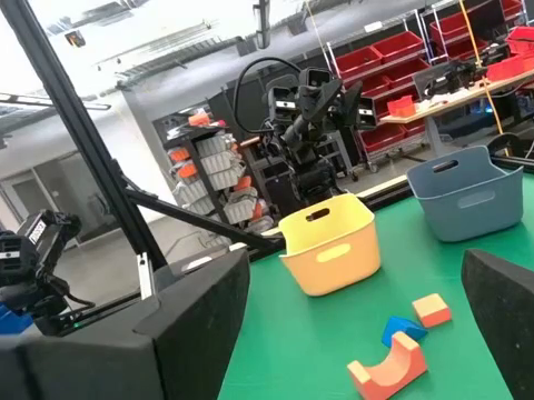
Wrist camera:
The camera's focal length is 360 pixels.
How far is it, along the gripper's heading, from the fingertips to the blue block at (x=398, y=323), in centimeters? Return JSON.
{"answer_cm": 19.9}

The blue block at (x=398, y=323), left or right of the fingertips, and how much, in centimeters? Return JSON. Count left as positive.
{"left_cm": -6.9}

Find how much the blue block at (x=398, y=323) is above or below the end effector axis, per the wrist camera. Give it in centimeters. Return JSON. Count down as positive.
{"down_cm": 18.8}

